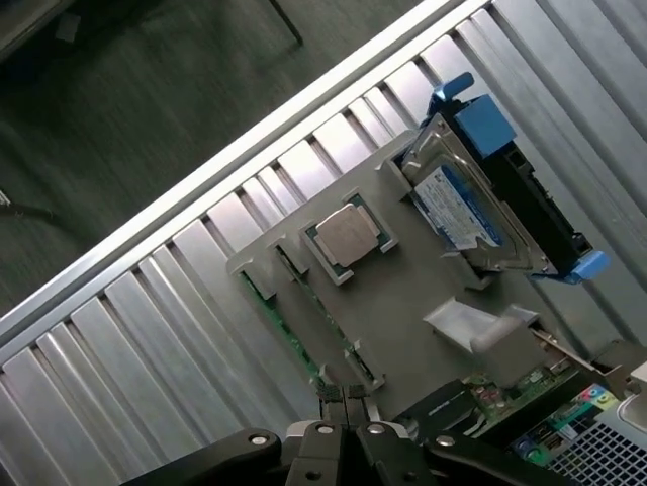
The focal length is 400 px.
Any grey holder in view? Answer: Yes.
